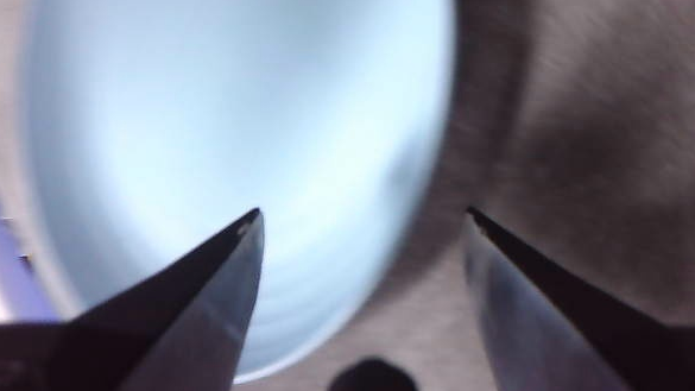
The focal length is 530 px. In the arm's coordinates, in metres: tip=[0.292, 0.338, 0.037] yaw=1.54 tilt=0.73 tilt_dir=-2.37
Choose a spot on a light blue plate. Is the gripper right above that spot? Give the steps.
Light blue plate: pixel (235, 74)
Going straight down, the gripper lands at: (407, 216)
Offset right in the picture ≈ -0.072 m
Offset up in the picture ≈ 0.049 m
Picture right, in the arm's axes = (cos(yaw), sin(yaw)) = (cos(1.54), sin(1.54)) = (0.031, 1.000)
Picture up, in the arm's axes = (-sin(yaw), cos(yaw)) = (-1.000, 0.031)
Move = offset right × picture right + offset up × picture up = -0.072 × (0.031, 1.000) + 0.049 × (-1.000, 0.031) = (-0.051, -0.070) m
Goal = tip + move = (0.292, 0.338) + (-0.051, -0.070) = (0.241, 0.268) m
Length of the move = √((-0.051)² + (-0.070)²) = 0.087 m
Lined up (within 0.02 m)? 0.087 ≥ 0.02, so no
